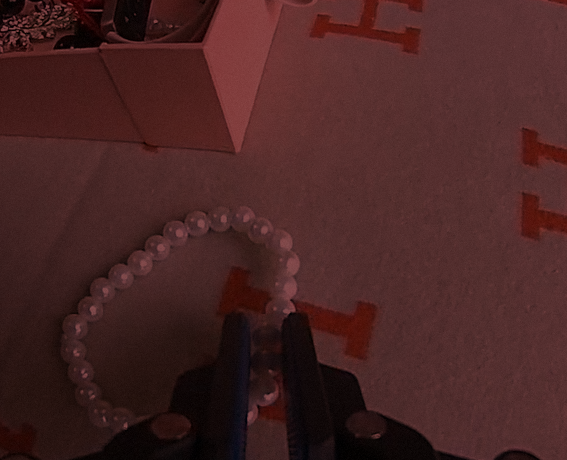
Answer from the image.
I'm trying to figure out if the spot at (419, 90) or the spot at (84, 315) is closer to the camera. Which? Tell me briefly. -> The spot at (84, 315).
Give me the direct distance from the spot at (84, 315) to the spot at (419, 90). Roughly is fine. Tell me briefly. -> Best guess: 139 mm.
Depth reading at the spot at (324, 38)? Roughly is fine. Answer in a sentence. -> It's roughly 192 mm from the lens.
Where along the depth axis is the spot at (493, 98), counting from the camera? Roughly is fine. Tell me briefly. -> Around 169 mm.
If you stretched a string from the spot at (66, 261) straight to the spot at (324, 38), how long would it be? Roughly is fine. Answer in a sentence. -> I get 130 mm.
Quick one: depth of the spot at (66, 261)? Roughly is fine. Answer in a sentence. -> It's about 158 mm away.
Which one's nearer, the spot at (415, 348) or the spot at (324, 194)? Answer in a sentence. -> That would be the spot at (415, 348).
